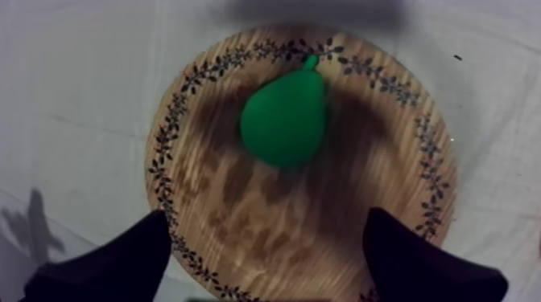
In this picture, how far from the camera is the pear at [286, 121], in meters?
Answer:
0.233 m, roughly.
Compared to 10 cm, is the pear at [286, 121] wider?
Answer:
no
